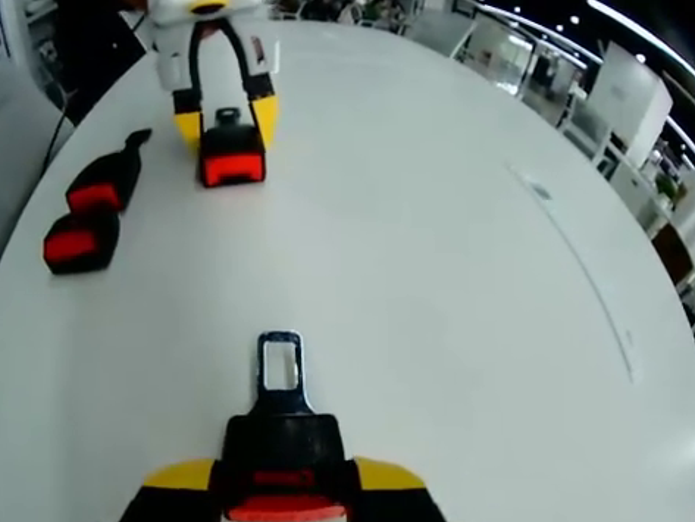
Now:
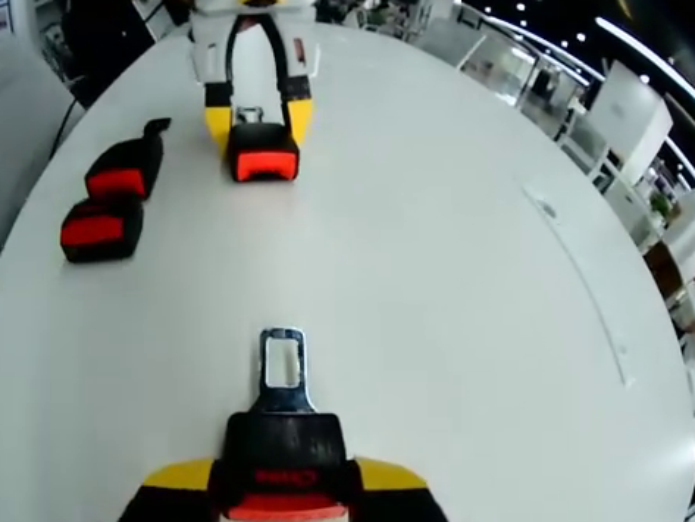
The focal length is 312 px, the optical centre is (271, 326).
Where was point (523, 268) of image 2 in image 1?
[513, 252]
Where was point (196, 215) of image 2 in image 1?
[170, 222]
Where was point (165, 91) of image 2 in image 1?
[149, 101]
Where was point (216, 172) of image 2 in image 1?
[191, 179]
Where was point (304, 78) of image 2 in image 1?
[266, 77]
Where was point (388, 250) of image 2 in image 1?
[361, 242]
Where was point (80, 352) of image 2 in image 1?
[64, 357]
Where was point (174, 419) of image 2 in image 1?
[144, 417]
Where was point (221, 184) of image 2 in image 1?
[195, 190]
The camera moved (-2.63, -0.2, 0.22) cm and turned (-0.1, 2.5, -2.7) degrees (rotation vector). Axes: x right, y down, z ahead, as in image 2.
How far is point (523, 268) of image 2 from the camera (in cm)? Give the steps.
In image 1: (513, 252)
Lens distortion: too large to triangulate
Estimated depth ≈ 21.2 cm
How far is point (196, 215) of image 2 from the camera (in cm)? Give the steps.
In image 1: (170, 222)
Lens distortion: too large to triangulate
Estimated depth ≈ 20.5 cm
